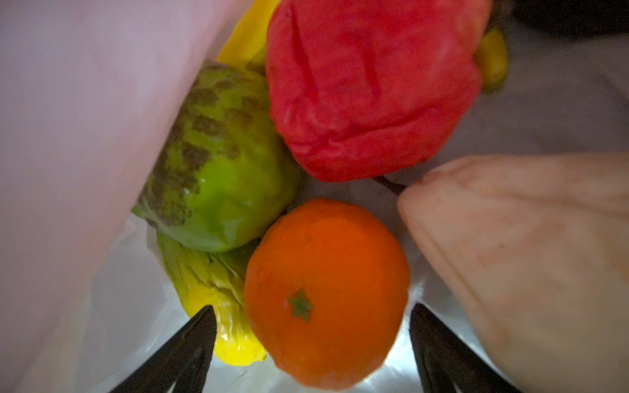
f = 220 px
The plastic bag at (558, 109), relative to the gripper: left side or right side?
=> Right
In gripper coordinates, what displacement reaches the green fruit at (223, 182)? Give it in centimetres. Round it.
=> 3 cm to the left / 5 cm up / 1 cm forward
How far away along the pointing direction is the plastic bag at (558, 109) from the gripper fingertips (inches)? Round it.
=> Approx. 1 in
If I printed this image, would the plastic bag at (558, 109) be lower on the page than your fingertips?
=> No
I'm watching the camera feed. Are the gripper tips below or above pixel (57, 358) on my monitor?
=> Above
